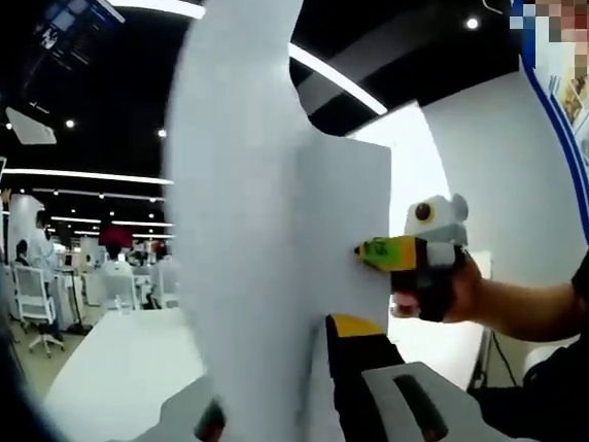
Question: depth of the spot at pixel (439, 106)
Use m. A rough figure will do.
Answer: 2.00m.

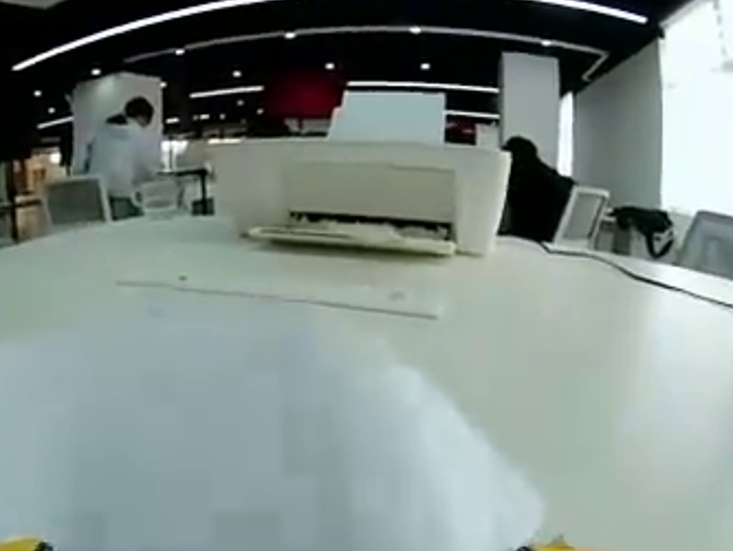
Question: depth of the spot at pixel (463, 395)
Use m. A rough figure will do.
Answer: 0.22m.

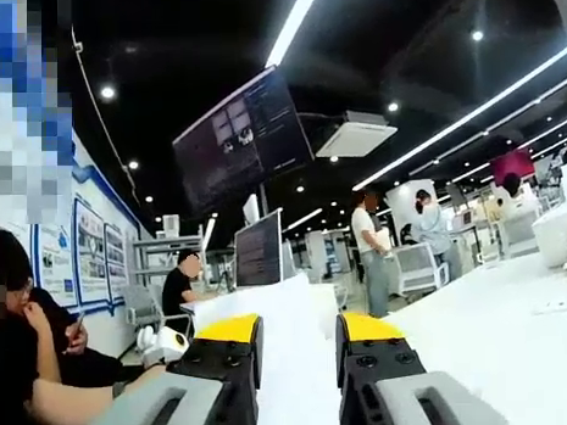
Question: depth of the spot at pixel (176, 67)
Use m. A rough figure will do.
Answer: 2.03m.

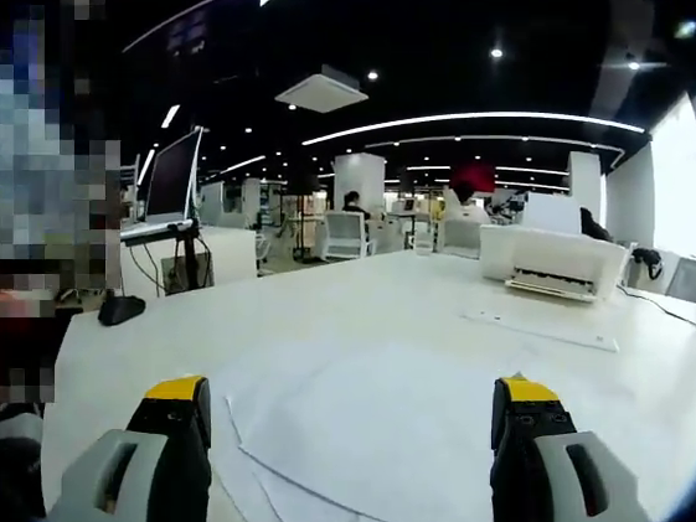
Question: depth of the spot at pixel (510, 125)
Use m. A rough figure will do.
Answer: 3.68m.

